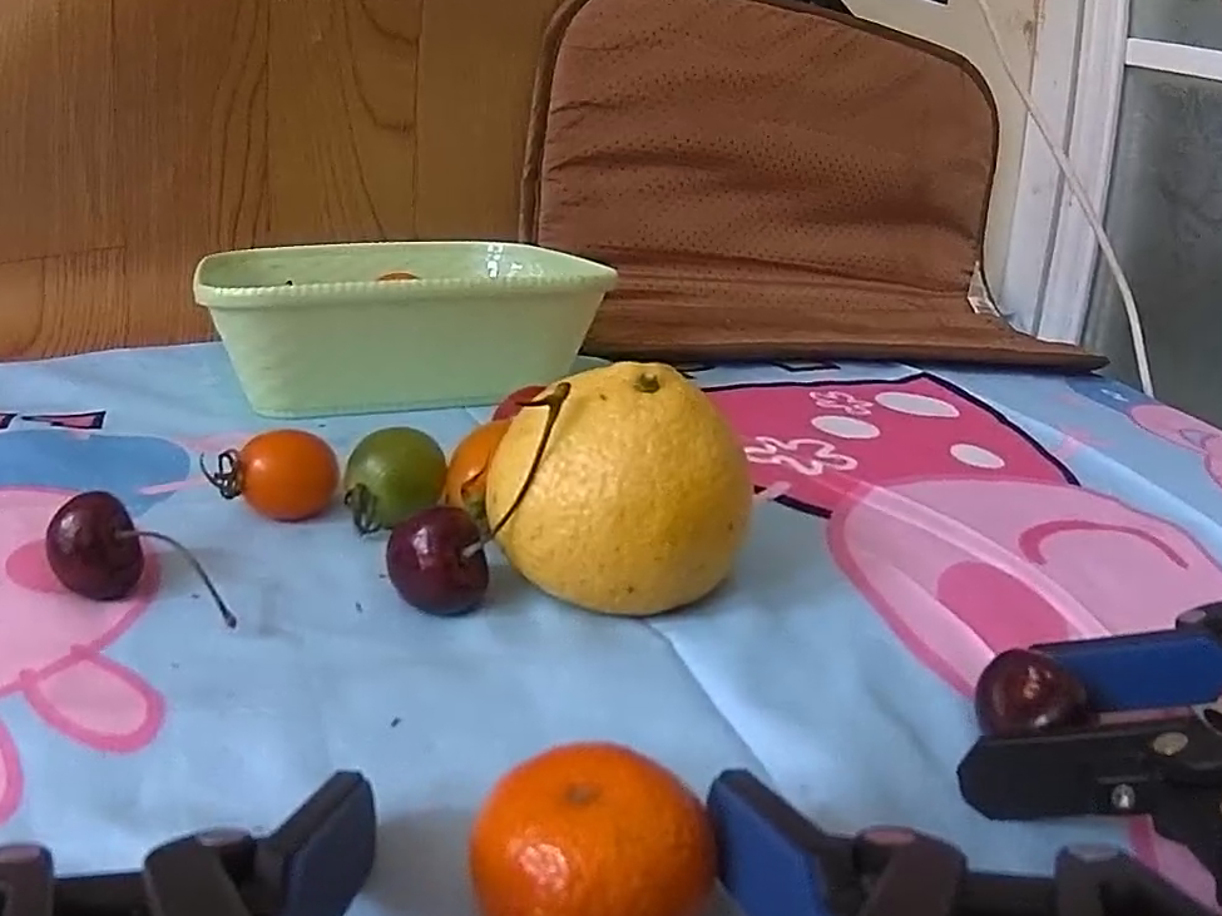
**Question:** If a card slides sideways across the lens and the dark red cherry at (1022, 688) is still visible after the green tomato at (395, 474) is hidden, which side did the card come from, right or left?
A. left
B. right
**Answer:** A.

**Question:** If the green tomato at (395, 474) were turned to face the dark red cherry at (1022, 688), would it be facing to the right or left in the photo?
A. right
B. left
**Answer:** A.

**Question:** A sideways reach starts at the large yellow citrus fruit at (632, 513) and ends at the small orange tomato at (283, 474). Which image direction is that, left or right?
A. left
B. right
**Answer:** A.

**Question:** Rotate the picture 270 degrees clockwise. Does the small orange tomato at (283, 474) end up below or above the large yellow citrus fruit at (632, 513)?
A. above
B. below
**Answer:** B.

